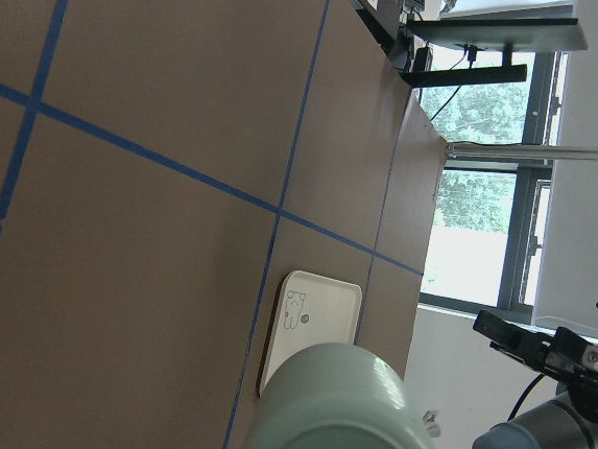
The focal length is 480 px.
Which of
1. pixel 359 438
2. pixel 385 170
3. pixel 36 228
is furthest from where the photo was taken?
pixel 385 170

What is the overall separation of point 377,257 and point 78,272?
73.8 cm

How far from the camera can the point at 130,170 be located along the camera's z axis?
50.7 cm

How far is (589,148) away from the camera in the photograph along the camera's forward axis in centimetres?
122.8

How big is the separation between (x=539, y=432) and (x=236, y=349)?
1.297 ft

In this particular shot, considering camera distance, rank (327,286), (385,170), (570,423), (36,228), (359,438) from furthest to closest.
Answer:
(385,170) → (327,286) → (570,423) → (36,228) → (359,438)

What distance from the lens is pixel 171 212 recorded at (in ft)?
1.84

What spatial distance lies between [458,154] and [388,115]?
0.46 meters

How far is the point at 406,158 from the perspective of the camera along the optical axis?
3.831ft

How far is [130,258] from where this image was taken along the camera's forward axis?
52.0 centimetres

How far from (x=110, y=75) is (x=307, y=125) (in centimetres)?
36.4

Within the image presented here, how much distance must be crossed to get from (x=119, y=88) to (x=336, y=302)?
599mm

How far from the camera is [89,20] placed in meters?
0.45

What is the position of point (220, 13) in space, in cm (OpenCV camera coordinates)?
(-9.5, -25.6, 58.8)

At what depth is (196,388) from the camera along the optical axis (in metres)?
0.64

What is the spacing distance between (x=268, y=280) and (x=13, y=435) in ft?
1.27

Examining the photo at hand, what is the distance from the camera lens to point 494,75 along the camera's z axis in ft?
3.80

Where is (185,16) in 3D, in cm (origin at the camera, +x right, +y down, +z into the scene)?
(-12.7, -23.2, 54.2)

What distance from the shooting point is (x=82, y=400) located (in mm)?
491

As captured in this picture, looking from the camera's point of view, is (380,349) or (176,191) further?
(380,349)

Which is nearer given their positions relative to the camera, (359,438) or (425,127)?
(359,438)

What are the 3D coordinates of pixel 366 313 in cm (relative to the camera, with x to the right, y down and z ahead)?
(15.2, 20.0, 108.4)

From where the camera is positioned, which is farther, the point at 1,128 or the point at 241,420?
the point at 241,420
